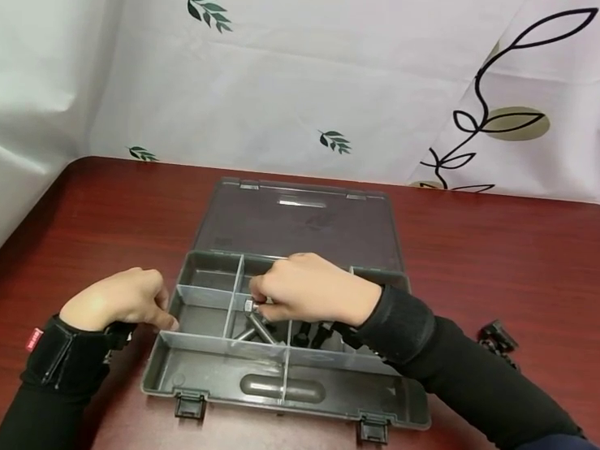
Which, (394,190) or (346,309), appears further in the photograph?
(394,190)

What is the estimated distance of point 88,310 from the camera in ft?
1.088

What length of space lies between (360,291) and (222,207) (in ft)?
1.270

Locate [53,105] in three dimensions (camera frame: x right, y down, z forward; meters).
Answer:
(-0.329, -0.178, 0.474)

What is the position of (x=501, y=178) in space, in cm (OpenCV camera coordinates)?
(33.3, -8.6, 64.8)

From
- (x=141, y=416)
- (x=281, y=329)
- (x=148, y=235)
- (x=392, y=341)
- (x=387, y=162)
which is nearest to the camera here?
(x=392, y=341)

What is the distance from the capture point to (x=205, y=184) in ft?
2.202

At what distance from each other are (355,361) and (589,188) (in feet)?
1.720

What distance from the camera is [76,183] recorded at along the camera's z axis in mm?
627

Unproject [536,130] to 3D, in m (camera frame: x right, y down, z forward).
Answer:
(0.333, -0.149, 0.554)

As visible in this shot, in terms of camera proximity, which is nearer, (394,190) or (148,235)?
(148,235)

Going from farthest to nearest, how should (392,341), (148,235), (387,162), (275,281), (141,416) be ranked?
1. (387,162)
2. (148,235)
3. (141,416)
4. (275,281)
5. (392,341)

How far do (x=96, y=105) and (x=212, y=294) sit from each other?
0.389 m

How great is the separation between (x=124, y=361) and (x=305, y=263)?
26.6cm

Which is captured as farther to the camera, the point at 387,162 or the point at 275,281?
the point at 387,162

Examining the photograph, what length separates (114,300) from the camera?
34.4 cm

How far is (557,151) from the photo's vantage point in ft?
1.920

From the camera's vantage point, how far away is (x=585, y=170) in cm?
62.4

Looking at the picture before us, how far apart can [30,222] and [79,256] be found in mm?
115

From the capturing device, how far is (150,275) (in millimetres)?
396

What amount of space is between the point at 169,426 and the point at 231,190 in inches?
15.92

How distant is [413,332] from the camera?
32.1 centimetres

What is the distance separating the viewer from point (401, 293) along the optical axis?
1.122 feet
